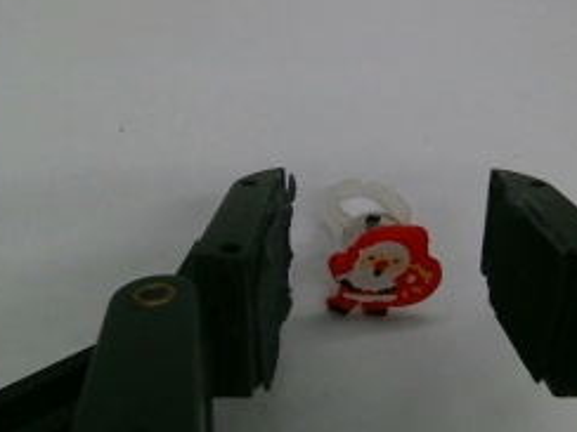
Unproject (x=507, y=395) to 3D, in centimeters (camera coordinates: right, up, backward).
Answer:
(4.9, -4.1, -11.1)

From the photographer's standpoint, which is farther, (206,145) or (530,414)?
(206,145)

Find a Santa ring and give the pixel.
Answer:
(379, 263)

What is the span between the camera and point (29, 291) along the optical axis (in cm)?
10.7

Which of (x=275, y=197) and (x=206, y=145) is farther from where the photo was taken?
(x=206, y=145)

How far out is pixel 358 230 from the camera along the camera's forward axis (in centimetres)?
10.9

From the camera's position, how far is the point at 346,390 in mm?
106

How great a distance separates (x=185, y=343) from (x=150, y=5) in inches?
4.61

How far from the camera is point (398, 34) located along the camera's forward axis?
161mm

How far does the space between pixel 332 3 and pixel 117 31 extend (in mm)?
66

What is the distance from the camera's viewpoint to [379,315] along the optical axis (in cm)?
11.5

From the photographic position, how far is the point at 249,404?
0.336ft

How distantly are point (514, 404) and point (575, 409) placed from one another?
0.052ft

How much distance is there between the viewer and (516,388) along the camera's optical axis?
11.2 cm

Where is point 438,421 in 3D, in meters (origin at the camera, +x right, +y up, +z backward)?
(0.032, -0.044, -0.106)

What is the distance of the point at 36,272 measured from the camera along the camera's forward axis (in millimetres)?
109

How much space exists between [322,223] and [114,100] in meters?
0.060

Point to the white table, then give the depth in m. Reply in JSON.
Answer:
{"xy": [88, 67], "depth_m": 0.135}
